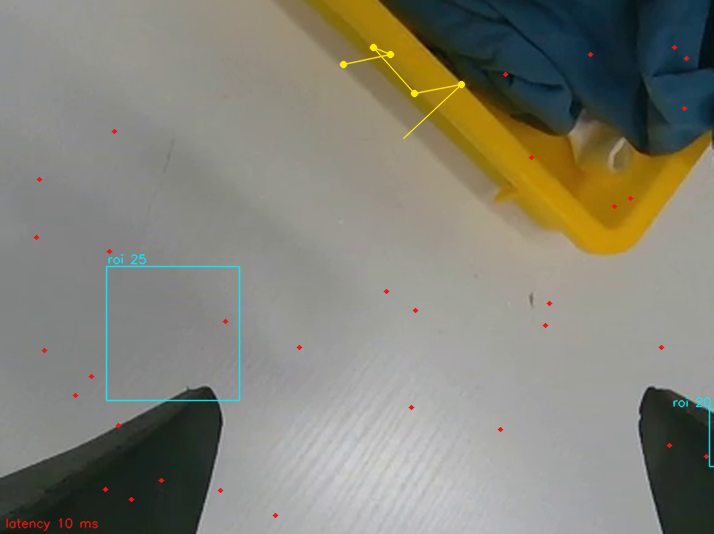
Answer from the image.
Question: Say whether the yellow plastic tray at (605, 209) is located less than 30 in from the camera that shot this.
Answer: Yep

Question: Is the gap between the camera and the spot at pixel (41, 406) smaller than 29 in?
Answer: Yep

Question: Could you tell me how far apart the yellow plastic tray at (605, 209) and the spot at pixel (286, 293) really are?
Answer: approx 5.9 in

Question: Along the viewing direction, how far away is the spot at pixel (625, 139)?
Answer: 12.6 in from the camera.

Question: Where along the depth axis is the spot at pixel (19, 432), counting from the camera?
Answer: 12.0 in or so.

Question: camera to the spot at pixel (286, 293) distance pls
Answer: Estimated at 12.9 in.

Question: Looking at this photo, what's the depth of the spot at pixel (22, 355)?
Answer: Close to 12.1 in.

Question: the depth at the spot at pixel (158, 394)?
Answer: Roughly 12.4 in from the viewpoint.

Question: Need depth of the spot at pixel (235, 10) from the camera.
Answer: About 13.0 in from the camera.

